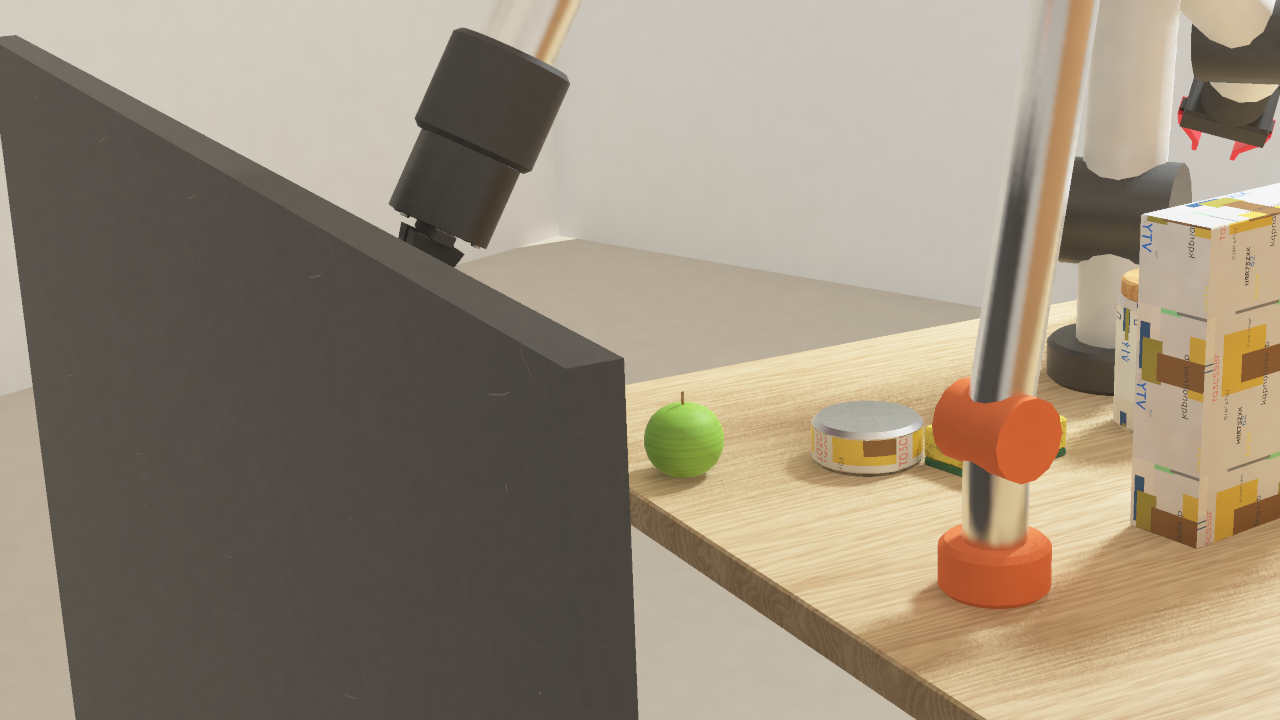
[request] What's the camera's distance to the can located at column 867, row 438?
A: 1.5 ft
B: 2.8 ft
C: 4.9 ft
D: 8.8 ft
[reply] C
[request] Okay, the point at column 1260, row 449 versus the point at column 780, row 74: which one's closer to the camera?
A: the point at column 780, row 74
B: the point at column 1260, row 449
[reply] B
[request] Which one is more distant from the lens: the point at column 1188, row 16 or the point at column 453, row 585?
A: the point at column 453, row 585
B: the point at column 1188, row 16
[reply] B
[request] What distance is the point at column 1255, row 636 from the camera at?
A: 4.0 ft
B: 1.3 ft
C: 0.7 ft
D: 2.3 ft
[reply] A
